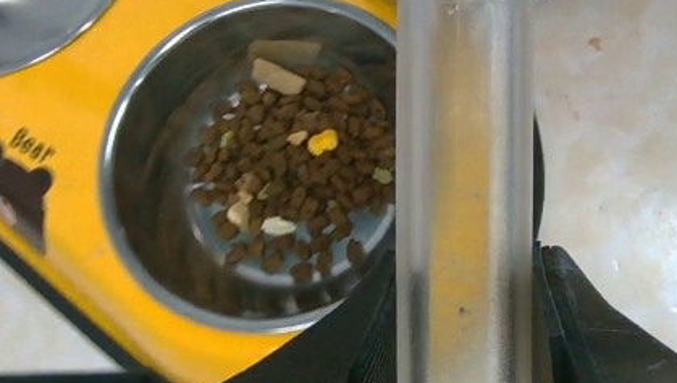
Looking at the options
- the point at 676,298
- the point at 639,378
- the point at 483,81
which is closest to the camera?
the point at 639,378

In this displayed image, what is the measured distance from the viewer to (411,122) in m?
0.118

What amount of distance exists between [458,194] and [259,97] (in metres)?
0.223

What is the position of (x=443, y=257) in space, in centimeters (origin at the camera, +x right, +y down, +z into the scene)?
(1.8, 1.1, 11.8)

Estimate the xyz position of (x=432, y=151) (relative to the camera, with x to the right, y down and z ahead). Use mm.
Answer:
(16, -7, 117)

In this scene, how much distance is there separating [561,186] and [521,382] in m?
0.197

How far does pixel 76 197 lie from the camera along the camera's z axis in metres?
0.301

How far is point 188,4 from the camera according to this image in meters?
0.312

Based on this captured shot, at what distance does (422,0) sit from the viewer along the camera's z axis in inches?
4.53

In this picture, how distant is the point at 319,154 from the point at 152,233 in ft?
0.242

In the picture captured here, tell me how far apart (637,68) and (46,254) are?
26.6 centimetres

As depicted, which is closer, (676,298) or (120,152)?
(676,298)

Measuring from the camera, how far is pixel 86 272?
0.297 meters

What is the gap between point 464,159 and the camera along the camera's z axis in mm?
116

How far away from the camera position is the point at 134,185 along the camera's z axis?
307 millimetres

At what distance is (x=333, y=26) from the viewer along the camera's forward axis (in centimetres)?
30.3

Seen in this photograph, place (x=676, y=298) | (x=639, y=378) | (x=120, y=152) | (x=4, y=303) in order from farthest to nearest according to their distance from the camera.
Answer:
(x=4, y=303) → (x=120, y=152) → (x=676, y=298) → (x=639, y=378)

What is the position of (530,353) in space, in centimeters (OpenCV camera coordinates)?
(3.4, 2.8, 11.9)

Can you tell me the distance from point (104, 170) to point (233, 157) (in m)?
0.054

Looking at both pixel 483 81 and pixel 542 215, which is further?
pixel 542 215

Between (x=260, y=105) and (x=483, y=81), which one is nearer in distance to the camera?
(x=483, y=81)

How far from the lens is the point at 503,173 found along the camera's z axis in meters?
0.115

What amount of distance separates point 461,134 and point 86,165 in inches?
8.75
